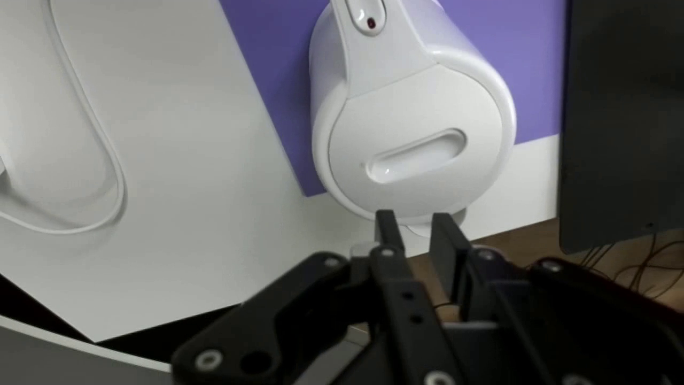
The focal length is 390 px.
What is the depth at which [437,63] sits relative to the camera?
0.196 meters

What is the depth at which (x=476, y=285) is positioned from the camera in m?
0.115

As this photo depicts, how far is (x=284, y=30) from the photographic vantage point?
35.7 centimetres

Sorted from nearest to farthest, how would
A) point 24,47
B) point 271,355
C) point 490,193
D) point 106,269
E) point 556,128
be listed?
point 271,355, point 24,47, point 556,128, point 490,193, point 106,269

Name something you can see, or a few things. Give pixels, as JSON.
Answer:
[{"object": "raised oval switch", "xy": [368, 13]}]

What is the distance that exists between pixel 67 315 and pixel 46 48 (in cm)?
42.8

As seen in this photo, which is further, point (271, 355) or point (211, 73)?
point (211, 73)

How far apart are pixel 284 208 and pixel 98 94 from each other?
0.227 m

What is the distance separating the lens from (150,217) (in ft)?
1.600

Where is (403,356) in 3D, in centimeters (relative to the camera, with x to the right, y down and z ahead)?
(1.1, 3.1, 7.5)

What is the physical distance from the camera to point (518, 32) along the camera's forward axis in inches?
14.35

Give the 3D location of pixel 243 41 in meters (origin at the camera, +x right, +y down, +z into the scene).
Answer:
(-0.093, -0.141, 0.362)

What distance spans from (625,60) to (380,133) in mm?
317

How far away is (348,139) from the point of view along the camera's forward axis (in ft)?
0.726

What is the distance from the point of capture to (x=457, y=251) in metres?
0.135

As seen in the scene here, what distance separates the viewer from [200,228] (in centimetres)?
50.0

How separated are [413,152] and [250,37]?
0.213 metres

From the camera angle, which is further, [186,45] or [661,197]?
[661,197]
